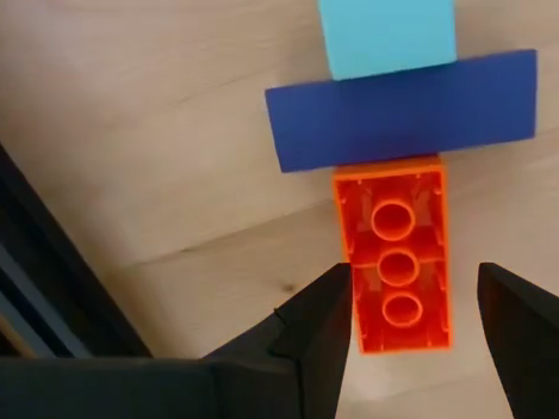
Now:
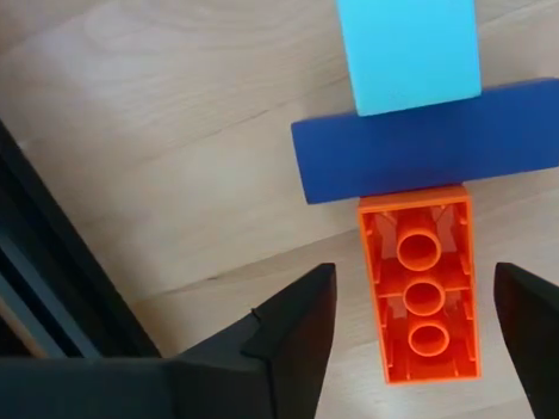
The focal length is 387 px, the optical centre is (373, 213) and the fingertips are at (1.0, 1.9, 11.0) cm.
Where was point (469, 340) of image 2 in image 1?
[442, 311]
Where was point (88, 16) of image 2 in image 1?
out of view
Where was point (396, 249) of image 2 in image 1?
[370, 218]
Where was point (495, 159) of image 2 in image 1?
[469, 128]
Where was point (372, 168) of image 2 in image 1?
[347, 137]
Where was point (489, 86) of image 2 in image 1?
[465, 56]
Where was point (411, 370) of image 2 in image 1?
[385, 341]
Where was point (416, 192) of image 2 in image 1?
[391, 162]
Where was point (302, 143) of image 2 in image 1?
[276, 111]
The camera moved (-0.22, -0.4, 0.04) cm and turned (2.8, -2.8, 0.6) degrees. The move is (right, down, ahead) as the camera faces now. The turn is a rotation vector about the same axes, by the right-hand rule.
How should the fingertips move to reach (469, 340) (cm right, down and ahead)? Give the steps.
Match in image 1: (442, 311)
Lens distortion: small, but there's too little parallax to triangulate reliably
Depth by eye: about 13.6 cm
Right of the camera = (x - centre x) * depth / focal length = (469 - 373) * 13.6 / 387 = 3.4 cm
Down from the camera = (y - centre y) * depth / focal length = (340 - 213) * 13.6 / 387 = 4.5 cm
From the fingertips = (right, down, depth) - fingertips = (3.4, 4.5, 13.6) - (1.0, 1.9, 11.0) = (2.4, 2.6, 2.6) cm
Between the fingers? no
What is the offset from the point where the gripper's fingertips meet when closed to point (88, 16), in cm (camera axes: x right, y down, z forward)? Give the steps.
Match in image 1: out of view, so can't triangulate
Depth by eye: about 12.3 cm
Right of the camera: about -9.2 cm
Down from the camera: about -6.4 cm
From the fingertips = (right, down, depth) - fingertips = (-9.2, -6.4, 12.3) - (1.0, 1.9, 11.0) = (-10.2, -8.3, 1.3) cm
Between the fingers? no
